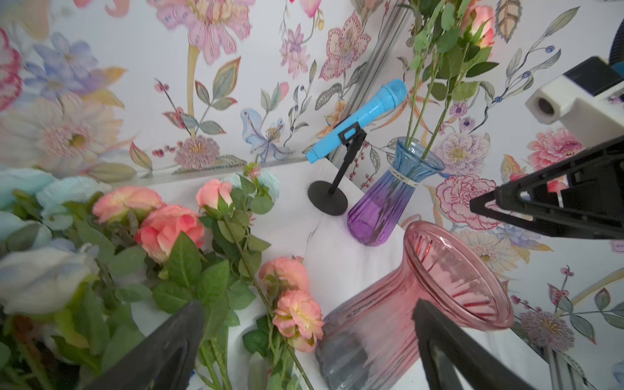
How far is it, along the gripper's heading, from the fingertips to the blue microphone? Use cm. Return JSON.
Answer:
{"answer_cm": 38.9}
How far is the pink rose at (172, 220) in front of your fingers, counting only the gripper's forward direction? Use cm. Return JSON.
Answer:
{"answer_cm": 16.2}
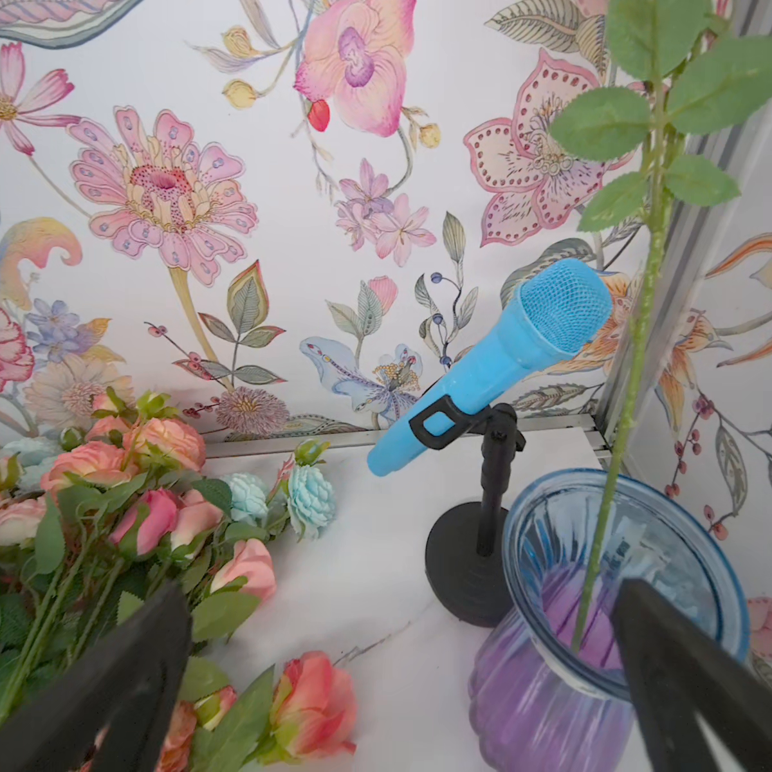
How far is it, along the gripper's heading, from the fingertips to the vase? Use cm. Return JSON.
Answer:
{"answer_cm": 7.5}
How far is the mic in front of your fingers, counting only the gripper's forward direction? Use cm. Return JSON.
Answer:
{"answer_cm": 15.6}
